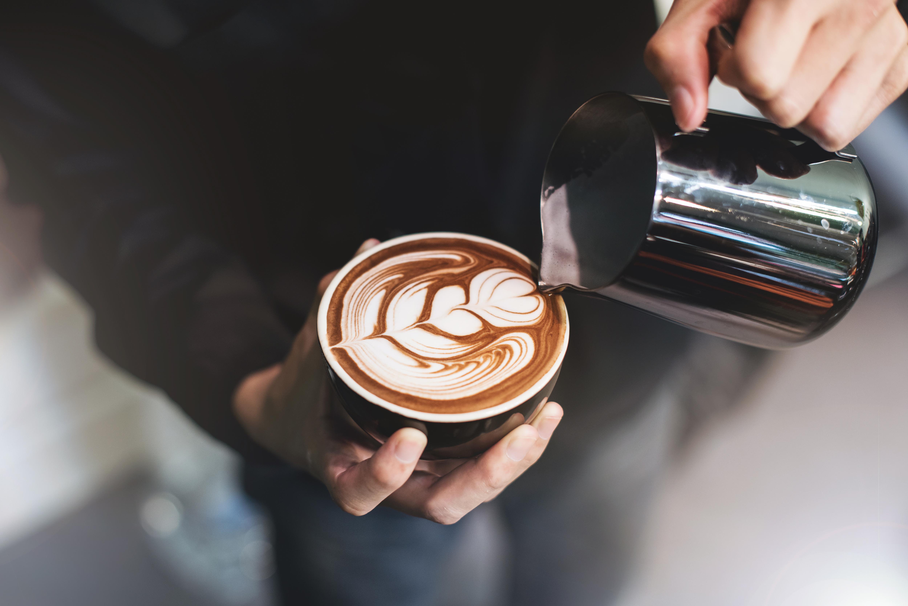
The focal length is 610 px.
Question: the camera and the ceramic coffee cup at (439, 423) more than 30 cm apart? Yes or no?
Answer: no

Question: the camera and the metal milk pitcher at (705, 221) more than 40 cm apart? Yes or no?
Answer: no

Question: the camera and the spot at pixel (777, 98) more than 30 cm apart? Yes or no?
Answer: no

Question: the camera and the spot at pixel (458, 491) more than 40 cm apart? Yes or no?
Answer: no

